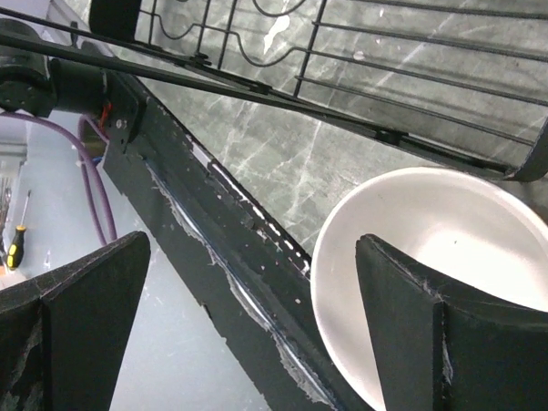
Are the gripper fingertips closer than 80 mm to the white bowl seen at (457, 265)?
Nope
